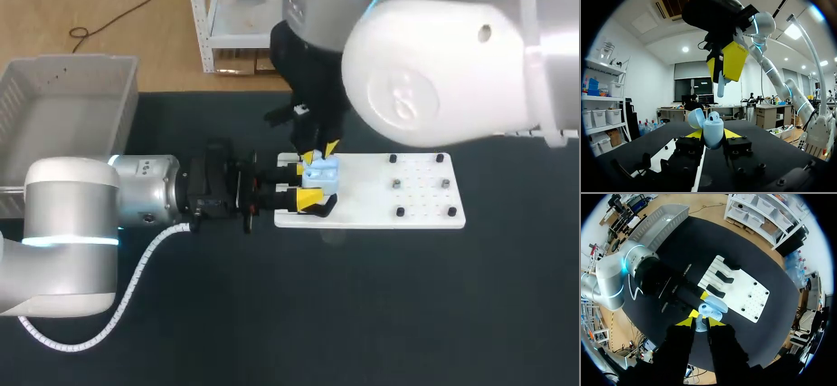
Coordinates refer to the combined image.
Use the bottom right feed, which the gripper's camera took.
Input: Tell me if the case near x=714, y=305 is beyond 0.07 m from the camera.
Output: Yes.
